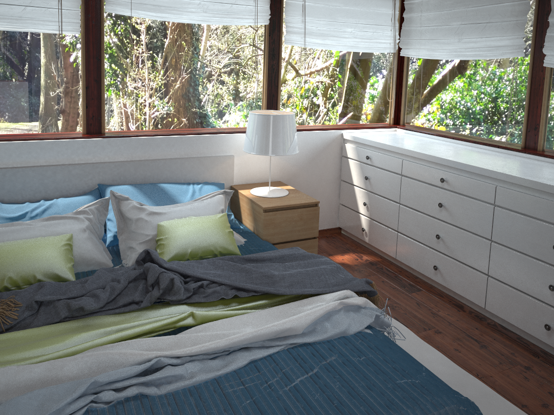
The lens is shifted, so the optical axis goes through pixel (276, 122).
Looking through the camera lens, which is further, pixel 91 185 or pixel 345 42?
pixel 345 42

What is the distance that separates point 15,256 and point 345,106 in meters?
2.78

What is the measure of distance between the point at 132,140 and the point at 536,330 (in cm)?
266

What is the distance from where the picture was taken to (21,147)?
2.96 meters

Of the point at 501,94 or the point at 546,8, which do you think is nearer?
the point at 546,8

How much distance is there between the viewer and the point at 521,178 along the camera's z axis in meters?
2.54

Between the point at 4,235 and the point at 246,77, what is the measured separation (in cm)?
198

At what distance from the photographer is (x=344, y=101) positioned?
165 inches

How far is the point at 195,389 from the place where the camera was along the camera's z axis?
1646mm

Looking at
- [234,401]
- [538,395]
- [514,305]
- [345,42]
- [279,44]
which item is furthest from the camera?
[345,42]

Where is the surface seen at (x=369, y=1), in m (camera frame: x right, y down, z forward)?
(0.81, -1.06, 4.14)

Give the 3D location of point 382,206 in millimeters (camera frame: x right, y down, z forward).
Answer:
(802, 643, 3578)

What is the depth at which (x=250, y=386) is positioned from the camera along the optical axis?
5.47ft

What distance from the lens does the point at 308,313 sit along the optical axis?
6.42ft

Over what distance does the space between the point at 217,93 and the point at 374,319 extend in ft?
6.83

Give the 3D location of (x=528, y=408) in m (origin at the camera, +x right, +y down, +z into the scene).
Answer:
(1.09, 1.24, 2.03)

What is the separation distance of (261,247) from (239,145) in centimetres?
93

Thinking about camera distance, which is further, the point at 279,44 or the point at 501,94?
the point at 279,44

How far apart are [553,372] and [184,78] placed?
2.82 metres

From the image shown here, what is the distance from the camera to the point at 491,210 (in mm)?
2711

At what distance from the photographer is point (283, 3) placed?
3.78 m

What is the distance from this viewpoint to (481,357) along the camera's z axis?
93.9 inches

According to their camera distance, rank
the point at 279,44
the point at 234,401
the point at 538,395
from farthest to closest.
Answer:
the point at 279,44, the point at 538,395, the point at 234,401
